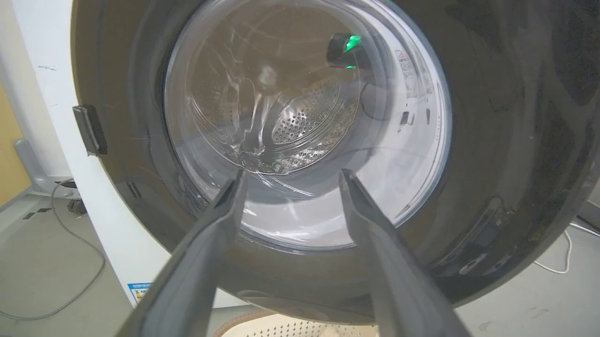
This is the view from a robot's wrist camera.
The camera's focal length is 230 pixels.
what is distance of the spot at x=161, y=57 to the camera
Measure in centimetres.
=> The depth is 26.9 centimetres.
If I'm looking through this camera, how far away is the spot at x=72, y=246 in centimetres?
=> About 65.7 centimetres from the camera.
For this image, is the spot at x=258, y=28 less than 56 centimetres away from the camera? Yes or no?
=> Yes.
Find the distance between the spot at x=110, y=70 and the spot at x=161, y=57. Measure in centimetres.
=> Looks like 5.5 centimetres.
